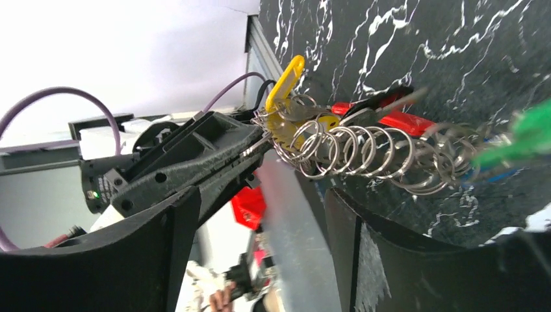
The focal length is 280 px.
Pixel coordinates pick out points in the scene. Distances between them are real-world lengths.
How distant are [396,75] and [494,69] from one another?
91mm

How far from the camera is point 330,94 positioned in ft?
1.280

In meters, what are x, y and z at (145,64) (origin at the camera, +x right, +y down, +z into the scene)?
(-0.300, -0.217, 0.646)

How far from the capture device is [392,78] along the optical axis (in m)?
0.278

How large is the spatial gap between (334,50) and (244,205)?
20.55 inches

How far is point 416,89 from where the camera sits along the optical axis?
253 millimetres

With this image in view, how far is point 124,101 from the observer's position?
2.311 ft

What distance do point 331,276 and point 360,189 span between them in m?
0.194

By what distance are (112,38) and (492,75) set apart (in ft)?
2.138

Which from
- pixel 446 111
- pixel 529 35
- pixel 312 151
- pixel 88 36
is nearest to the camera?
pixel 312 151

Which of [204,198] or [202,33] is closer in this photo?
[204,198]

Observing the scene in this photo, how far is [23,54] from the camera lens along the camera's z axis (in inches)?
21.61

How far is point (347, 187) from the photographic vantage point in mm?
385

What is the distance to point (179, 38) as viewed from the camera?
24.45 inches

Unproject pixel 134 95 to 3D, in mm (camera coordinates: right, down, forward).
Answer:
(-354, -159, 699)

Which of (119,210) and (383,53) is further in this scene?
(383,53)

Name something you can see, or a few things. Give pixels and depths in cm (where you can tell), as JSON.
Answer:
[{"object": "green tag", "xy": [526, 133]}, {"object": "red tag", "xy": [390, 117]}, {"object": "yellow tag", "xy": [286, 85], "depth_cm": 19.9}, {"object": "keyring", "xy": [364, 153]}]

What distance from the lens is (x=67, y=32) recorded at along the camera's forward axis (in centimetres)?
54.4
